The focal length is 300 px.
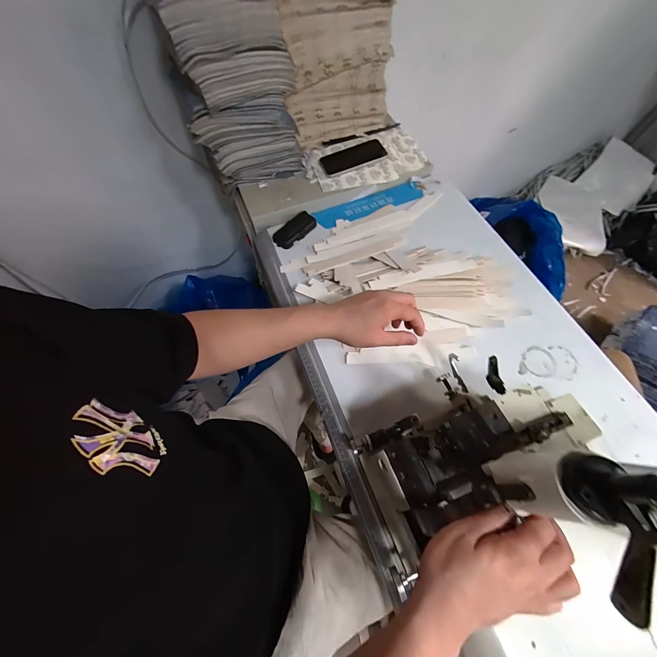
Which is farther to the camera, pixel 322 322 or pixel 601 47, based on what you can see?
pixel 601 47

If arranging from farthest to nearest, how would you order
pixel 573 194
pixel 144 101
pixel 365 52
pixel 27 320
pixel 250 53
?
1. pixel 573 194
2. pixel 144 101
3. pixel 365 52
4. pixel 250 53
5. pixel 27 320

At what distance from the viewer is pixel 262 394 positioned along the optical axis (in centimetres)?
64.4

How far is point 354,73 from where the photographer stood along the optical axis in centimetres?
65.0

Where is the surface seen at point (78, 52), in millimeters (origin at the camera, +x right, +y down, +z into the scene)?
(-538, -594, 637)

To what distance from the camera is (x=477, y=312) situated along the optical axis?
571mm

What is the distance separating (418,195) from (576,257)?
4.191 feet

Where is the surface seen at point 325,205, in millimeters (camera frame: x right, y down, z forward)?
(-7, -295, 710)

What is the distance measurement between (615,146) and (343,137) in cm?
142.2

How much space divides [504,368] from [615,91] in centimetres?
150.9

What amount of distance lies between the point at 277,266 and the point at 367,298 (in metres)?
0.316

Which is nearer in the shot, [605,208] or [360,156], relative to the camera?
[360,156]

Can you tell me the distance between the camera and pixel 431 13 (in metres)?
0.732

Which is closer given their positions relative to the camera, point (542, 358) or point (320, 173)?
point (542, 358)

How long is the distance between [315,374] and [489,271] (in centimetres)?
41.8

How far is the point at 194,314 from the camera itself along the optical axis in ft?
1.295

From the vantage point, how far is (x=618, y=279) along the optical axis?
55.91 inches

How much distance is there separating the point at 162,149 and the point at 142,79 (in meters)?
0.198

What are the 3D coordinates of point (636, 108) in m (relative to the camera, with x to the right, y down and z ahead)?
(1.365, -0.978, 1.312)

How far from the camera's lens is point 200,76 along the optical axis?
51.1 centimetres

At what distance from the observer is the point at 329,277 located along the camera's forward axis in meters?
0.630

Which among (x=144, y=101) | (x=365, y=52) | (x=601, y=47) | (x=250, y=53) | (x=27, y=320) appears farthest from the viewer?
(x=601, y=47)

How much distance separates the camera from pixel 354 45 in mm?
628
